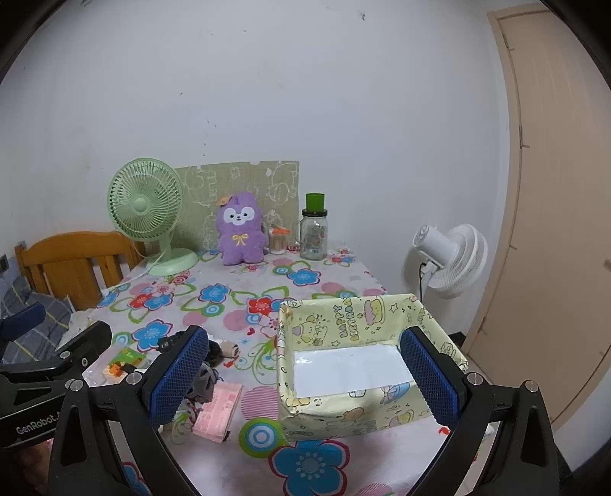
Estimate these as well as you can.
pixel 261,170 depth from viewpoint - 69.9 cm.
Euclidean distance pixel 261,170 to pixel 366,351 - 60.5 cm.
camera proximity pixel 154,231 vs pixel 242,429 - Pixel 242,429.
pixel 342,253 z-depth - 73.1 cm.
